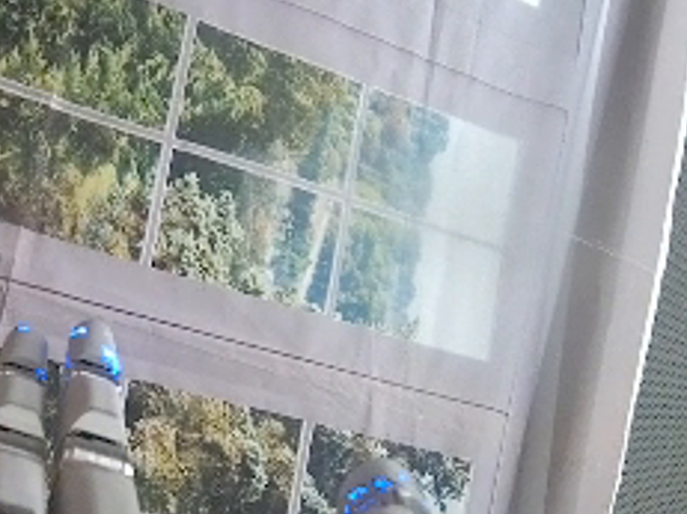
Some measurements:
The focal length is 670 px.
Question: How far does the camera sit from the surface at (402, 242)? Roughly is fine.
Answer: Around 71 centimetres.

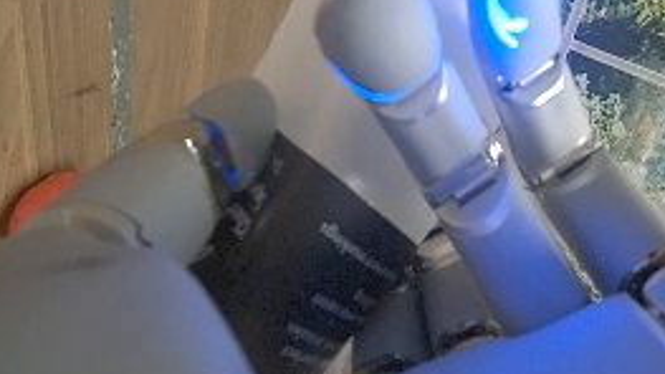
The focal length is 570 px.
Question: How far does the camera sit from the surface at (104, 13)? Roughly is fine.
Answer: Around 40 centimetres.

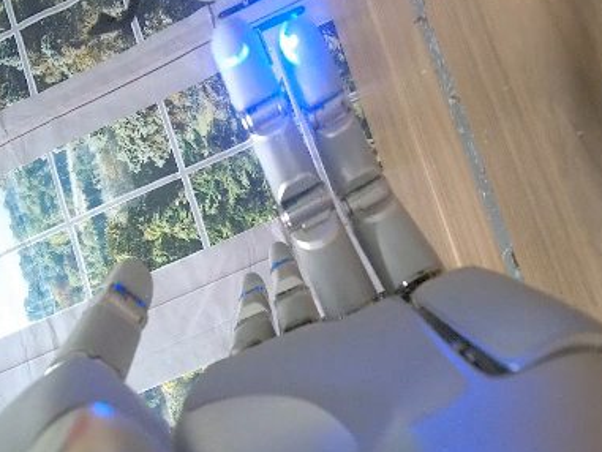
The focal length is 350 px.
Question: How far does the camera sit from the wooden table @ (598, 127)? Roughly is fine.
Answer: Around 16 centimetres.

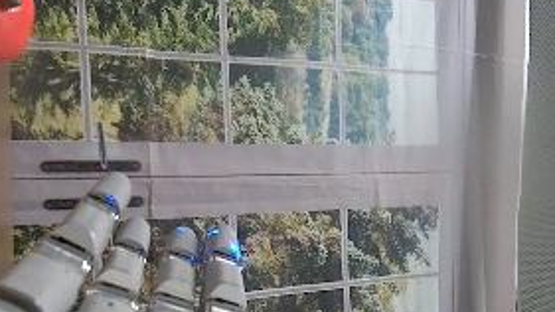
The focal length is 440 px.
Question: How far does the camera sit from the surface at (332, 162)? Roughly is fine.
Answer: Around 67 centimetres.

